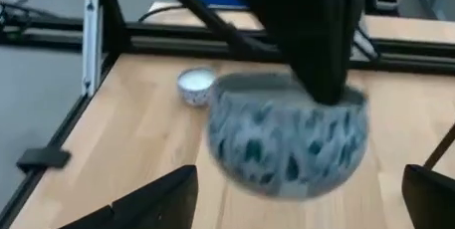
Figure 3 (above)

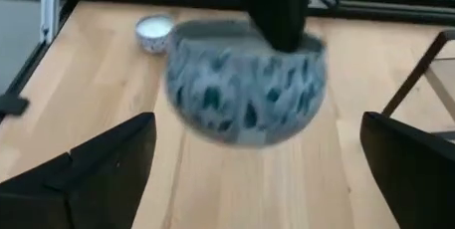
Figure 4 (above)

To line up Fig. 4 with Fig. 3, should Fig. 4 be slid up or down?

Down.

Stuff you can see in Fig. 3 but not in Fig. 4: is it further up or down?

Up.

